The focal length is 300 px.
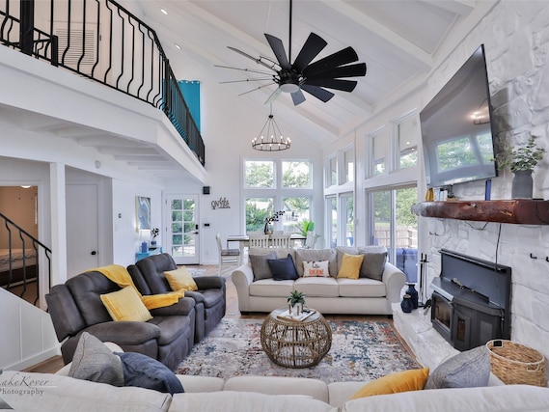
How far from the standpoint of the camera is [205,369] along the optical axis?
2847 mm

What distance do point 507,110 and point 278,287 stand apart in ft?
10.4

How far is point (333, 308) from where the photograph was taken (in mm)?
4107

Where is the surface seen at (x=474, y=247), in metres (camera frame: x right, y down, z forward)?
(1.73, 0.36, 2.61)

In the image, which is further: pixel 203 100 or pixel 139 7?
pixel 203 100

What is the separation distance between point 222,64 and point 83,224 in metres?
4.37

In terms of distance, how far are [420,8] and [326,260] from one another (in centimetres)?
332

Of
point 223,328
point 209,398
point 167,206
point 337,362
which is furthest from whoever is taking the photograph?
point 167,206

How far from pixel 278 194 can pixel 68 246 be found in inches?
199

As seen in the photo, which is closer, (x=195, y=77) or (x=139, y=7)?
(x=139, y=7)

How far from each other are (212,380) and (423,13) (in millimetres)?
3627

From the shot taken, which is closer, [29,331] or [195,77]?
[29,331]

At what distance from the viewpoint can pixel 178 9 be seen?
4.99 metres

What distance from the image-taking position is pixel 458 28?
281cm

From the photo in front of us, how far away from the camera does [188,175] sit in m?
6.46

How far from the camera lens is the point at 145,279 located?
3.33 metres

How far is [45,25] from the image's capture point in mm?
4194

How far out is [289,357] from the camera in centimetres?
283

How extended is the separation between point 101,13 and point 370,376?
19.0ft

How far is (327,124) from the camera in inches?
276

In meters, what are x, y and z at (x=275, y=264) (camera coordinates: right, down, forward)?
(0.01, 0.87, 4.46)

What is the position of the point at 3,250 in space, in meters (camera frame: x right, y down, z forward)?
(-4.85, 0.80, 5.46)

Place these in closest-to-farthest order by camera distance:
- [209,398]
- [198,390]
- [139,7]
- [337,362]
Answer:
[209,398] < [198,390] < [337,362] < [139,7]
